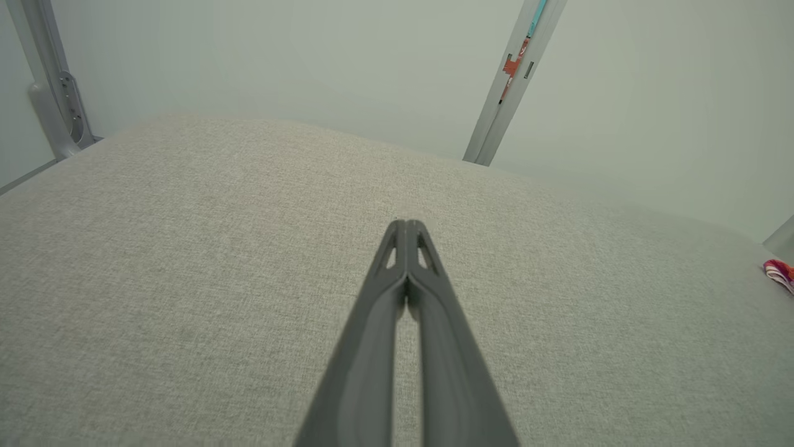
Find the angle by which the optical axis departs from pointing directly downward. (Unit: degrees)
50°
